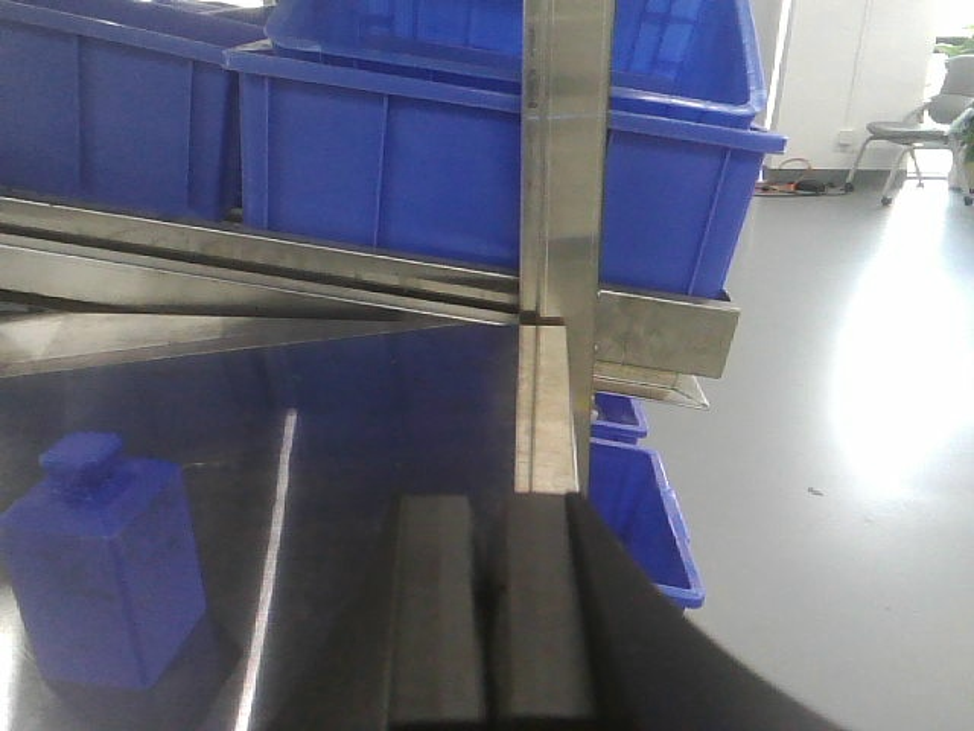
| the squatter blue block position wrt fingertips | 5 inches to the left, 3 inches down, 4 inches forward |
